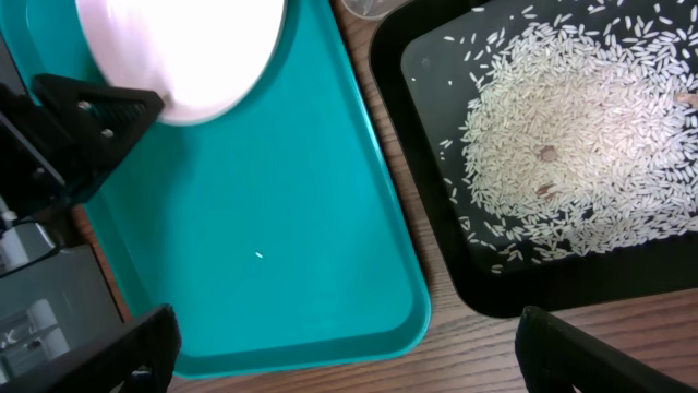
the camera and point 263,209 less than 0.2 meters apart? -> No
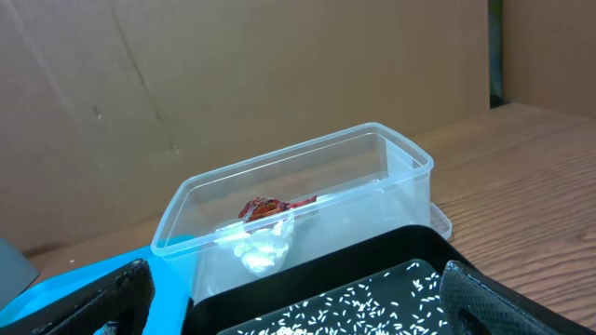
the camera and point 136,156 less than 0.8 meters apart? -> Yes
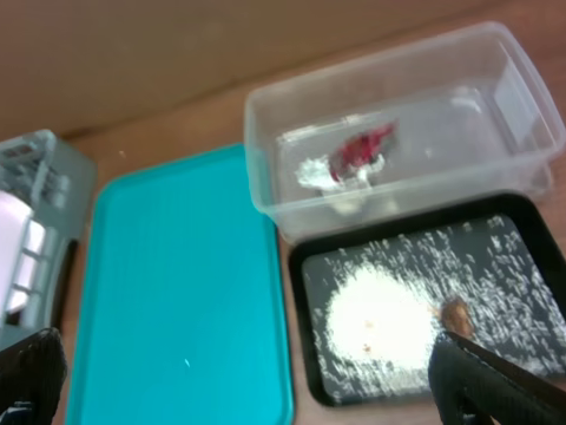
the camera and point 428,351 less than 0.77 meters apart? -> Yes
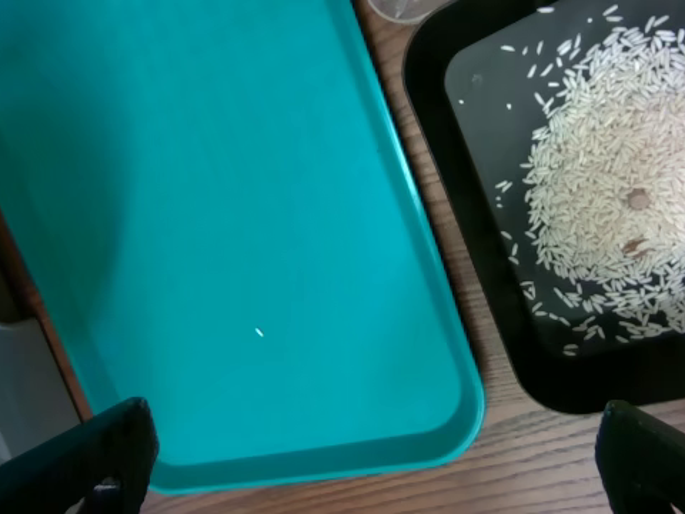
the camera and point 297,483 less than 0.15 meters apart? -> No
